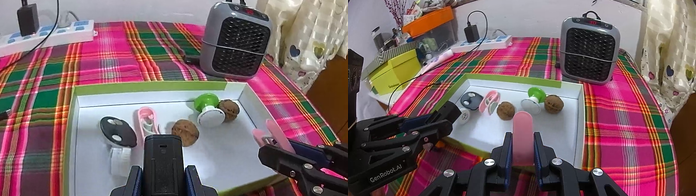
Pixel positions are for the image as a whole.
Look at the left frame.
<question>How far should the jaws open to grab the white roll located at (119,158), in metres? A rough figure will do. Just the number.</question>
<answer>0.02</answer>
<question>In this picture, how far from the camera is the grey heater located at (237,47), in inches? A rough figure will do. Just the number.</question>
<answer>11</answer>
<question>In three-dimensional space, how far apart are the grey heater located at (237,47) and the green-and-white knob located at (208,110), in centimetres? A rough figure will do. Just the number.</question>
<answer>14</answer>
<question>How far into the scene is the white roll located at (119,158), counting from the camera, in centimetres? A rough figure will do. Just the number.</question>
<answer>16</answer>
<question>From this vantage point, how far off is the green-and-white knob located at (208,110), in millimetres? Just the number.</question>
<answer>216</answer>
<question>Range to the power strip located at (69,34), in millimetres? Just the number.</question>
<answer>333</answer>
